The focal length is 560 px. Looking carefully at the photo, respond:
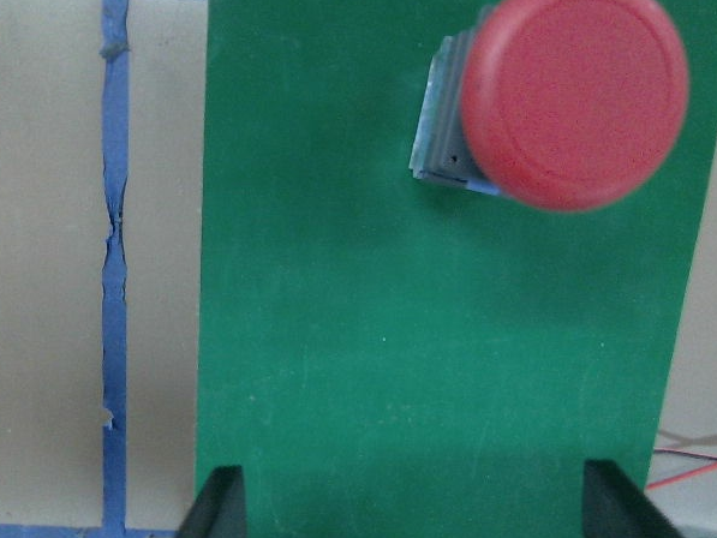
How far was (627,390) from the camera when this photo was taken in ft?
0.585

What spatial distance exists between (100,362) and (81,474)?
0.055 meters

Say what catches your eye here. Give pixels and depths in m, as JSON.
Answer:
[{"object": "red cap", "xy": [571, 95], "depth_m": 0.109}]

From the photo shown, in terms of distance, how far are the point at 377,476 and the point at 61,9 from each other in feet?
0.675

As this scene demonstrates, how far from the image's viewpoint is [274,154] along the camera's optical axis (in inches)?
6.13

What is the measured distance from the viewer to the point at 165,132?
223 mm

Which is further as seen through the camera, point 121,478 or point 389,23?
point 121,478

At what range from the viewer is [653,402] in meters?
0.179

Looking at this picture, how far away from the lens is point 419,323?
0.170m

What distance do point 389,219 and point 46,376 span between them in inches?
6.85

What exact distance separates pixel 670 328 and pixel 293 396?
121 millimetres

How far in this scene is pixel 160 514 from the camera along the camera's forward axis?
0.843 ft

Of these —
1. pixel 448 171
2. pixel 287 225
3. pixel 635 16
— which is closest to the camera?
pixel 635 16

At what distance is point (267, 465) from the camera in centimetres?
17.6

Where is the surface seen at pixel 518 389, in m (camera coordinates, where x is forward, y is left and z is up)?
(0.177, -0.051, -0.039)

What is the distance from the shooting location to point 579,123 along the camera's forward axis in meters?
0.111

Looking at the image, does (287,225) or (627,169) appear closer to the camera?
(627,169)

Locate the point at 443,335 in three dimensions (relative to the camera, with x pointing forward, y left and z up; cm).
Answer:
(17.1, -2.6, -2.1)
